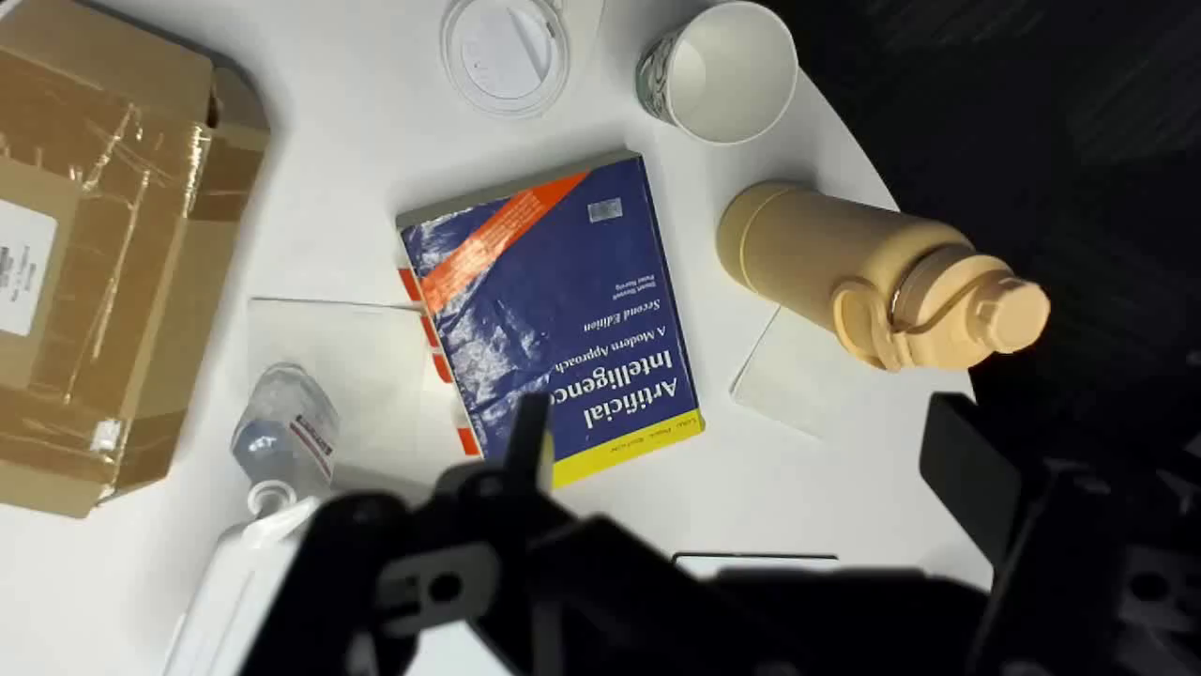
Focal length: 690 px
(1) Would pushing the cup seen at (715,76) toward the white lid seen at (502,34) send it rightward in this image? Answer in JSON.
Solution: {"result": "no"}
(2) If the cup seen at (715,76) were pushed straight toward the white lid seen at (502,34), which way would it move from the camera's view, right or left? Answer in JSON.
Solution: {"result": "left"}
